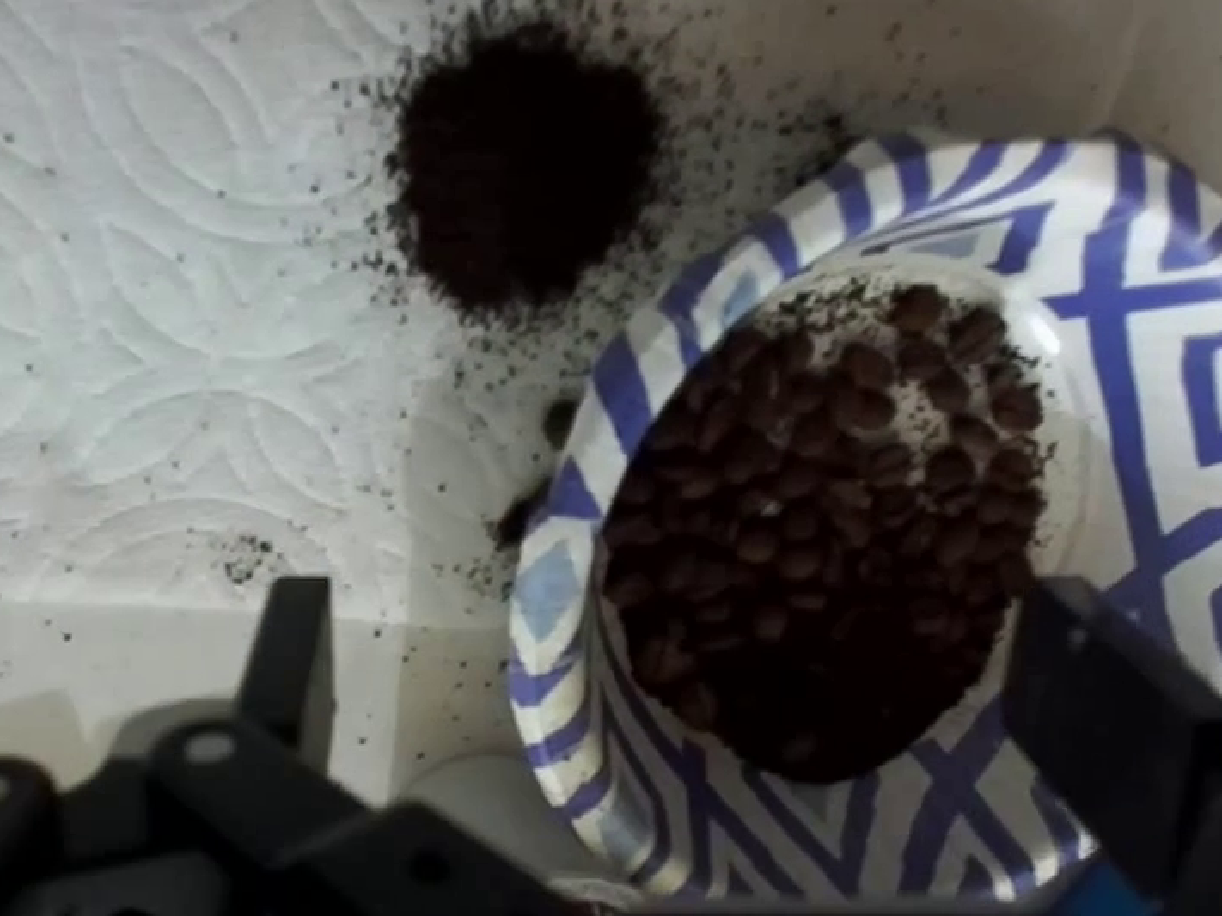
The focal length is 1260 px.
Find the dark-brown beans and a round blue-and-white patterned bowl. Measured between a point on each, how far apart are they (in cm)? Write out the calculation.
Dark-brown beans: at (798, 511), depth ~ 23.1 cm
Round blue-and-white patterned bowl: at (1210, 387), depth ~ 21.6 cm
Offset in the image plane ~ 7.0 cm
Depth offset = 23.1 - 21.6 = 1.5 cm
Distance = sqrt(offset in the image plane**2 + depth offset**2) = sqrt(7.0**2 + 1.5**2) = 7.2 cm
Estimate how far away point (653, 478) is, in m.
0.220
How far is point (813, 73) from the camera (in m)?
0.206
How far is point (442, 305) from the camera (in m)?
0.209
